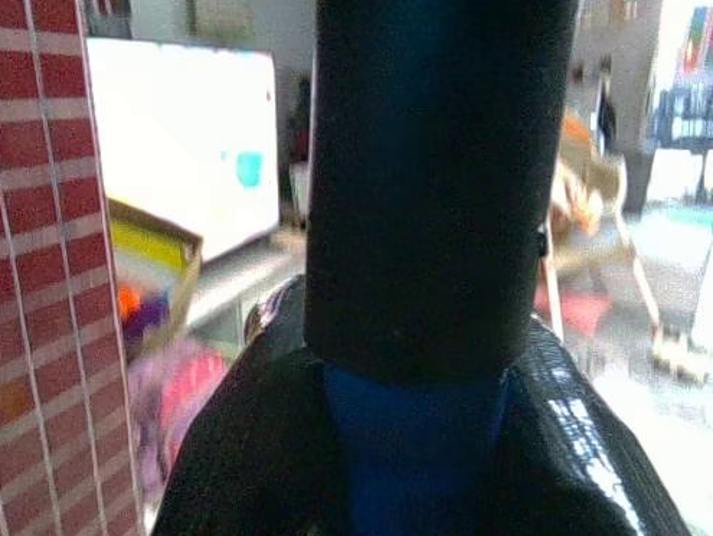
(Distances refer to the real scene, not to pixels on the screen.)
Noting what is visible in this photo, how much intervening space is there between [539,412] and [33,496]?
0.56m

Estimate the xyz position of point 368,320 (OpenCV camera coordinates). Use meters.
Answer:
(0.001, 0.005, 0.057)

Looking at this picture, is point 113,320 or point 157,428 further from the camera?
point 157,428

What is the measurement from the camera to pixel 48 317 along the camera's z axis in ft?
1.60

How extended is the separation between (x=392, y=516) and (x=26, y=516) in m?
0.54

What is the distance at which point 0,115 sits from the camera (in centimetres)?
42.6

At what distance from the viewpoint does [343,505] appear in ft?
0.21

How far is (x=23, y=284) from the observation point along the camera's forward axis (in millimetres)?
462

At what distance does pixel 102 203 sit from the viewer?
53.4 centimetres

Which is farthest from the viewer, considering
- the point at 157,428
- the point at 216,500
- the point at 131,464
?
the point at 157,428

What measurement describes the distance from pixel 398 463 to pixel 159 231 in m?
1.04

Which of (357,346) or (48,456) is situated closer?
(357,346)

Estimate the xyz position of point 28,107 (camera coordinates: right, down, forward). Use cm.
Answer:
(-25.6, -12.5, 44.7)

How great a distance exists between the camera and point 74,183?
1.641 feet

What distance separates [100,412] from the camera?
56.0 centimetres

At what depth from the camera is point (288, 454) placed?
5.8 cm

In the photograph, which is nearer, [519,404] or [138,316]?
[519,404]

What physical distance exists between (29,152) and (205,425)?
1.553 feet

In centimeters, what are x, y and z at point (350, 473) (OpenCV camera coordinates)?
(-0.1, 2.3, 6.4)

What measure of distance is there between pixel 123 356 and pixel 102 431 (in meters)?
0.07

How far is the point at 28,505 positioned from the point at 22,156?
0.961ft

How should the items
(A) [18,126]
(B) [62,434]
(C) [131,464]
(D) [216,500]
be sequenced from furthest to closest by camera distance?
(C) [131,464] → (B) [62,434] → (A) [18,126] → (D) [216,500]

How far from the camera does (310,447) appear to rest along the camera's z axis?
0.06m
